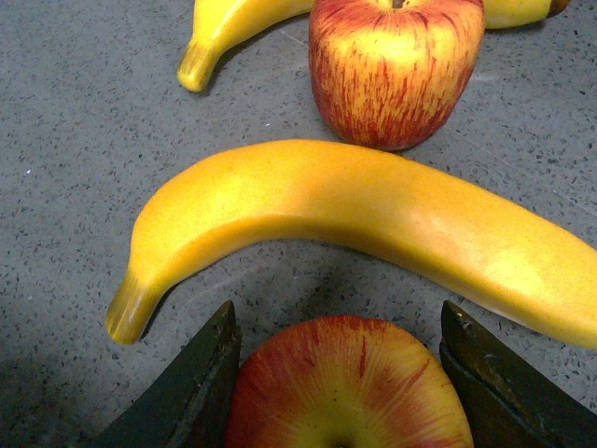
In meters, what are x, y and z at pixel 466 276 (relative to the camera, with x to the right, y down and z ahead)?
(0.055, 0.015, 0.122)

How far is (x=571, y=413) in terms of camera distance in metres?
0.063

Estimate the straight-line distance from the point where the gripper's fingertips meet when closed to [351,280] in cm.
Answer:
5.5

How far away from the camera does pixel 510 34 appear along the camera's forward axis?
19.4 centimetres

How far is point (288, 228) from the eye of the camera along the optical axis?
14.2 centimetres

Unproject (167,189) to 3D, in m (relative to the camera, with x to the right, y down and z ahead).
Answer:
(-0.052, -0.016, 0.147)

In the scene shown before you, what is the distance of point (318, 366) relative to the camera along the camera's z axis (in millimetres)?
81

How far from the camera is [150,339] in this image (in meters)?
0.156

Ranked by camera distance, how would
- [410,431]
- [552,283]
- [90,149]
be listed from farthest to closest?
[90,149]
[552,283]
[410,431]

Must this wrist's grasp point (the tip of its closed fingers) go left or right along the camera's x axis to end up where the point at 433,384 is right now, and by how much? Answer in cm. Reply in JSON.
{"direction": "right", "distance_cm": 2.0}

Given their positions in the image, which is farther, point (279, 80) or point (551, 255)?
point (279, 80)

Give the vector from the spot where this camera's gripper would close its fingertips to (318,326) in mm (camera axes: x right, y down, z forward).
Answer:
(-4, 2, -13)

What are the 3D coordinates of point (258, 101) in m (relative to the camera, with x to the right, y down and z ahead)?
(-0.021, -0.068, 0.198)

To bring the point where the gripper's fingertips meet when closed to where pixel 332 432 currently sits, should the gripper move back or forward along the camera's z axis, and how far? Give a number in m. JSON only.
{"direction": "back", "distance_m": 0.025}

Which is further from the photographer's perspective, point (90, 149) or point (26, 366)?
point (90, 149)

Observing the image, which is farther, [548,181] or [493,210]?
[548,181]

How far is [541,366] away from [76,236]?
0.208 metres

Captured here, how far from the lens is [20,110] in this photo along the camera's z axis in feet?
0.724

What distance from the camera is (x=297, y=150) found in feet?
0.456

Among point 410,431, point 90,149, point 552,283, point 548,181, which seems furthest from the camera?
point 90,149

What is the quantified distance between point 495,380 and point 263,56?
0.197 metres

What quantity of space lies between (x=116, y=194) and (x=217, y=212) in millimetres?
78

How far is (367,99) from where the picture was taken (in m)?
0.138

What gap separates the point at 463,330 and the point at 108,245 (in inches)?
6.23

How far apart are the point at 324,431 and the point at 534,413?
0.128 ft

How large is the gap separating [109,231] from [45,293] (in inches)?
1.56

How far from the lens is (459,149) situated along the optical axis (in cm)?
17.2
